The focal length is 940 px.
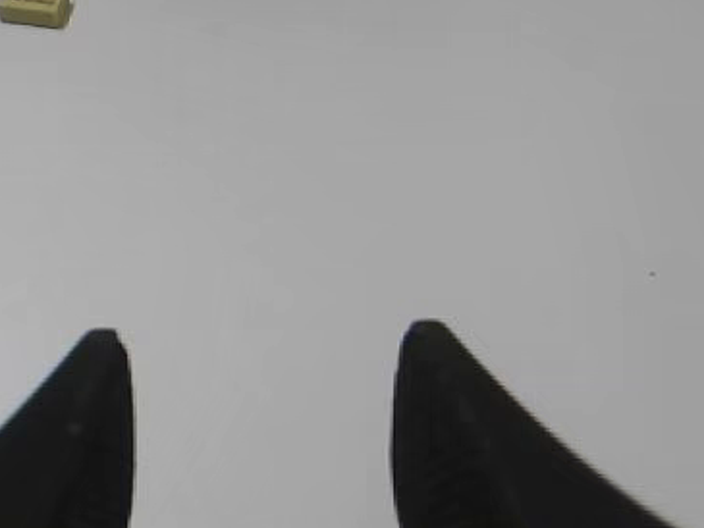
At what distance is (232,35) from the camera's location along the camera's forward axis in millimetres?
470

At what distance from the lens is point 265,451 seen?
1.140ft

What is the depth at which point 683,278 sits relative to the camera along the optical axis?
40.9 centimetres

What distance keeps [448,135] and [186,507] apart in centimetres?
20.9

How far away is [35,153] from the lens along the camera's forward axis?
415 millimetres

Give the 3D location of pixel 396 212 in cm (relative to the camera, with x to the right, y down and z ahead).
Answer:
(1.9, -2.2, 41.4)

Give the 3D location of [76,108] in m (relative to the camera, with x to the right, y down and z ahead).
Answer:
(-0.129, -0.073, 0.432)

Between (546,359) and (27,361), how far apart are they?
7.90 inches

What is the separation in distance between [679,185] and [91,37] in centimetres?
28.8

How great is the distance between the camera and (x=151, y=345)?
1.201 ft

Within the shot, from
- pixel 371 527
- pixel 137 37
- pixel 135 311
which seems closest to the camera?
pixel 371 527

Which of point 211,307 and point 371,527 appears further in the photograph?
point 211,307

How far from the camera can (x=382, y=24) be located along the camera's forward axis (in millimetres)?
484

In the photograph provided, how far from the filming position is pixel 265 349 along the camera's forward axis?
37.0 centimetres

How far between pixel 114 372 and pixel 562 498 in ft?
0.16

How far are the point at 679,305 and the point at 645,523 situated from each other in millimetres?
339

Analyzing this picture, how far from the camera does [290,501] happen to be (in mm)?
338

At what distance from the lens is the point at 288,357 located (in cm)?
36.9

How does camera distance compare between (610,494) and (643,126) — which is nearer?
(610,494)

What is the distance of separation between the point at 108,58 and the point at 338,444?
8.89 inches

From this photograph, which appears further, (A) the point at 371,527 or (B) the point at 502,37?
(B) the point at 502,37

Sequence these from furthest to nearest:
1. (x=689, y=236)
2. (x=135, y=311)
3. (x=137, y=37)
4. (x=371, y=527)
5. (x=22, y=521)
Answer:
(x=137, y=37)
(x=689, y=236)
(x=135, y=311)
(x=371, y=527)
(x=22, y=521)

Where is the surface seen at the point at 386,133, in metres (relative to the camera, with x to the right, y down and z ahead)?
(0.016, -0.061, 0.440)
